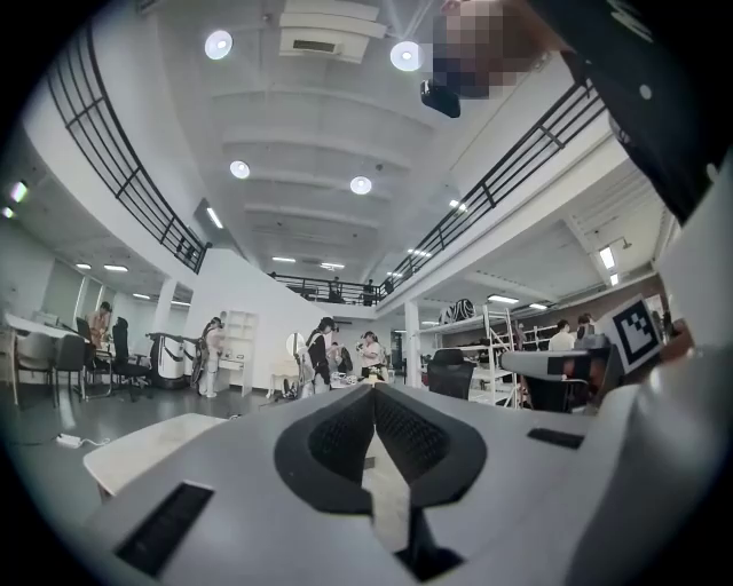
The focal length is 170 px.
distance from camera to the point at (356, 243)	24 ft.
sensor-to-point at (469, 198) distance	8 ft.
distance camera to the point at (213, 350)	8 ft.
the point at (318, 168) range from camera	14 ft.
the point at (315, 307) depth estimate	14 ft.
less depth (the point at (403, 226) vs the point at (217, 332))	The point at (217, 332).
